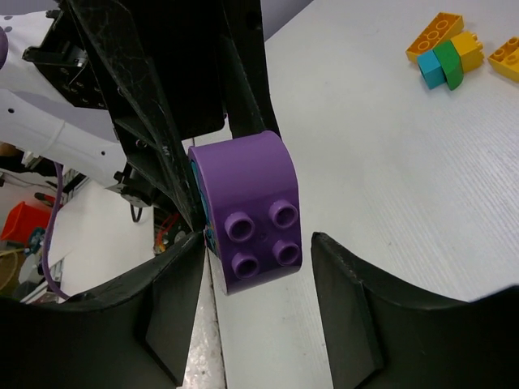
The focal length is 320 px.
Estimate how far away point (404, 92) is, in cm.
41.7
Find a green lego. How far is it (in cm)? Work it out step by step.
Location: (446, 52)
Endpoints: (442, 43), (459, 84)
Size in the image = √((459 - 442)² + (84 - 43)²) = 44 px
True size ≈ 5.3 cm
Distance = focal length × true size / size in the image = 320 × 5.3 / 44 = 38.5 cm
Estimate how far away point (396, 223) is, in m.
0.359
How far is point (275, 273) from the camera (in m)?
0.118
